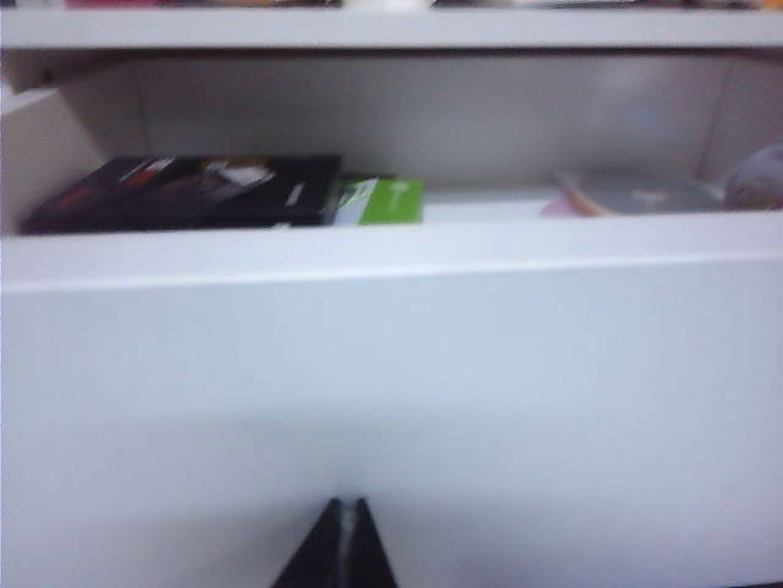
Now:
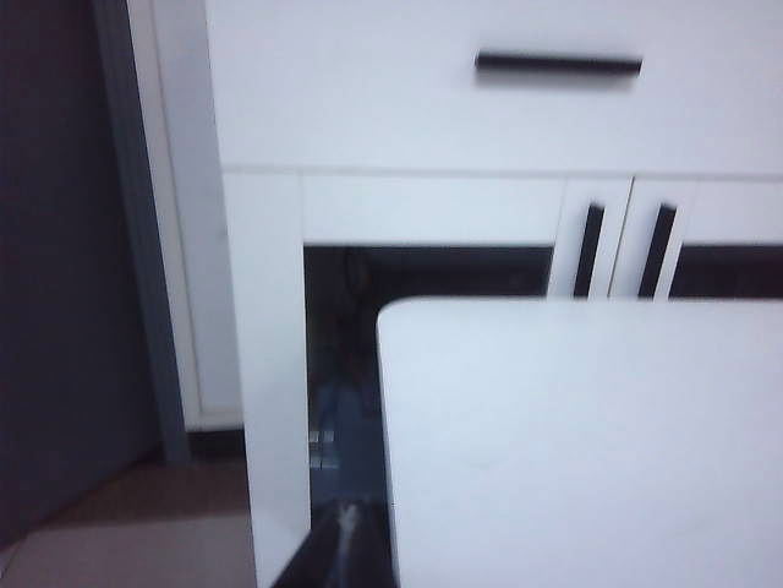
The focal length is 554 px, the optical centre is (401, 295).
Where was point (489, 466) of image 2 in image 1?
out of view
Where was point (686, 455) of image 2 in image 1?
out of view
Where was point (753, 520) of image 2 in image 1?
out of view
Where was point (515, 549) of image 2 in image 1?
out of view
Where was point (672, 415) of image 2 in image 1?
out of view
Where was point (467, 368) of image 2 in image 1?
out of view
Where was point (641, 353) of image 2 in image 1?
out of view
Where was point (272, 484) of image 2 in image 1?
out of view
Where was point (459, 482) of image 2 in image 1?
out of view
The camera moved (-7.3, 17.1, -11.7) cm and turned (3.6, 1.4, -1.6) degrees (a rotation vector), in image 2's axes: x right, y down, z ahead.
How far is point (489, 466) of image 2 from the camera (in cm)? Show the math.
Same point in image 1: out of view, so can't triangulate
Depth ≈ 32.2 cm
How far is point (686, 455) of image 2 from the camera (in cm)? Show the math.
Same point in image 1: out of view, so can't triangulate
Depth ≈ 33.6 cm
